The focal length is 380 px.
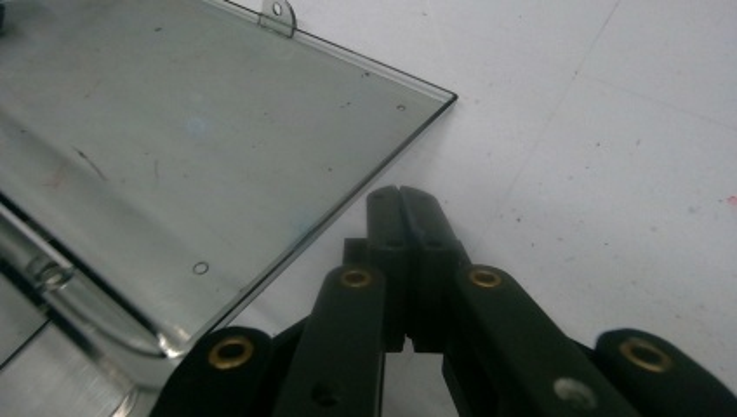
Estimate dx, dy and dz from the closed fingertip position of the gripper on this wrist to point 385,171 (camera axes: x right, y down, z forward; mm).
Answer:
(-3, -19, 19)

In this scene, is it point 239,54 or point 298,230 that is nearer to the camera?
point 298,230

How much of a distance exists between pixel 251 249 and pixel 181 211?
3.0 cm

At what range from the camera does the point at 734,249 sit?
0.11 m

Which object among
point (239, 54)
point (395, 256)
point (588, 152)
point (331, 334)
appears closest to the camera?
point (331, 334)

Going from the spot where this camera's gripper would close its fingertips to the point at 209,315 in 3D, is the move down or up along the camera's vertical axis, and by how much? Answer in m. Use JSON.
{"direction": "down", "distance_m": 0.025}

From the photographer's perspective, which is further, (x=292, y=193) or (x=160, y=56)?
(x=160, y=56)

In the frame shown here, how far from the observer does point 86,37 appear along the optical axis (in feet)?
0.58

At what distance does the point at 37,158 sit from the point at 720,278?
232 mm

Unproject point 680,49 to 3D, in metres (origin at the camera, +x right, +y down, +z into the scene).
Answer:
(0.130, -0.066, 0.156)

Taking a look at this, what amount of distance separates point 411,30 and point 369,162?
0.07 m

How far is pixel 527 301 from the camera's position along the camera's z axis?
6.5 centimetres

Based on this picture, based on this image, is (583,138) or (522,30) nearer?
(583,138)

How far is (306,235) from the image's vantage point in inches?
4.76

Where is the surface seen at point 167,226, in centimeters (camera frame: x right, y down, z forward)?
(-6.6, 0.6, 12.4)

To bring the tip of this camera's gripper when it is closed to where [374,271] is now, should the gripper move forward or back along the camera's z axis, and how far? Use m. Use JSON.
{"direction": "back", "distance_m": 0.039}

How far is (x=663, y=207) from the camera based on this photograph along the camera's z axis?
0.12m

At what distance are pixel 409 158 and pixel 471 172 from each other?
0.02m

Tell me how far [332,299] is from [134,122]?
5.10 inches

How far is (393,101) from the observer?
148 mm

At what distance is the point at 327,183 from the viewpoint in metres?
0.13

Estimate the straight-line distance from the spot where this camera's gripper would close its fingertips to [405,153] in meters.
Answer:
0.04

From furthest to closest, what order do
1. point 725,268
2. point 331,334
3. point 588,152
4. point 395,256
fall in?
1. point 588,152
2. point 725,268
3. point 395,256
4. point 331,334

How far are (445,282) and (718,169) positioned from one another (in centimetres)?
11.8

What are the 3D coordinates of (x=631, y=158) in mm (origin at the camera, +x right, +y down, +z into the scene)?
(92, -17, 130)

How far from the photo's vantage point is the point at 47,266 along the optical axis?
0.352ft

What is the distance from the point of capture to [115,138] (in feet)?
0.47
